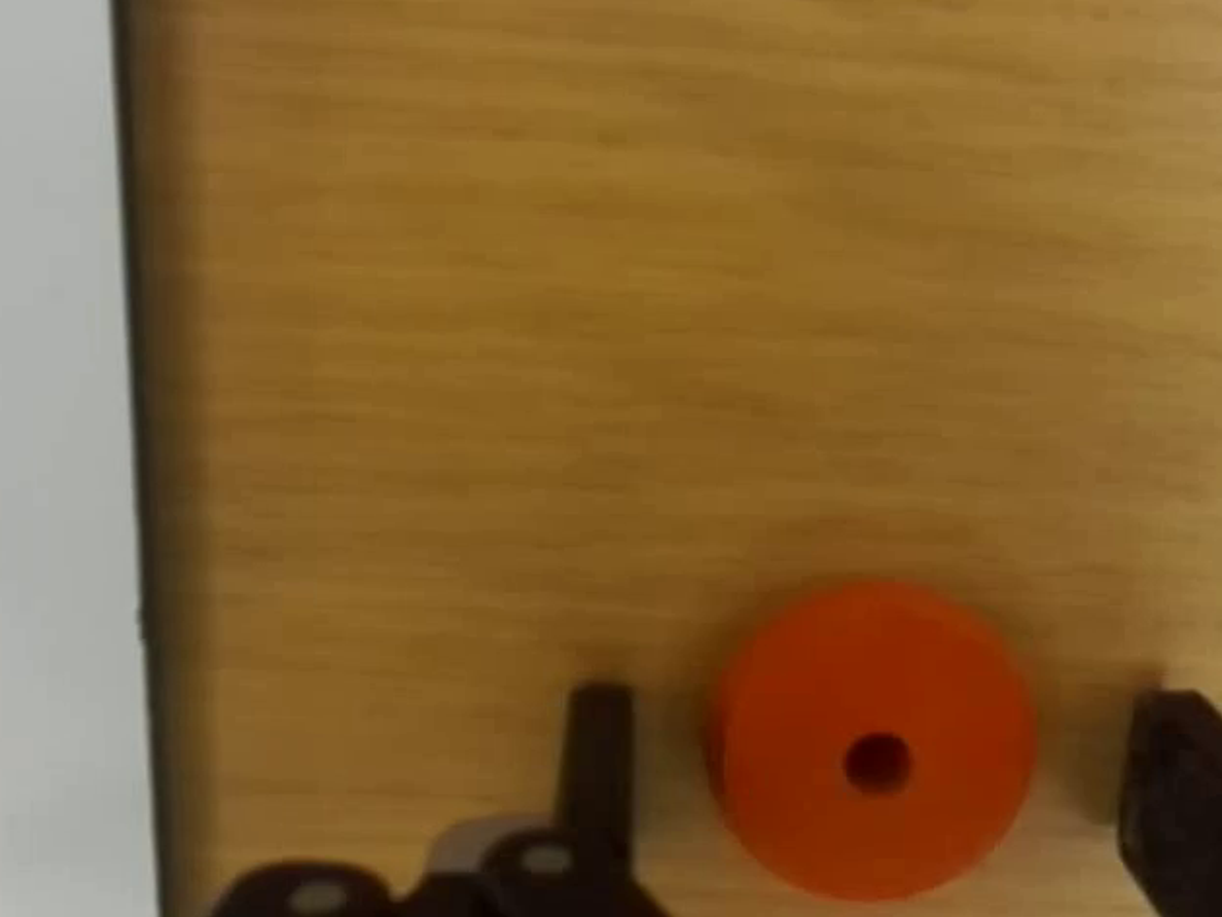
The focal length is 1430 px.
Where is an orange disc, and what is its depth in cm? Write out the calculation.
Position in the image: (870, 705)
Edge pixels: (725, 815), (1017, 668)
Size in the image = √((1017 - 725)² + (815 - 668)²) = 327 px
Actual size ≈ 3.5 cm
Distance = focal length × actual size / size in the image = 1430 × 3.5 / 327 = 15.3 cm
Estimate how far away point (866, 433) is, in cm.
15.4
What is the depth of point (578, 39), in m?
0.141
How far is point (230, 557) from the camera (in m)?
0.155
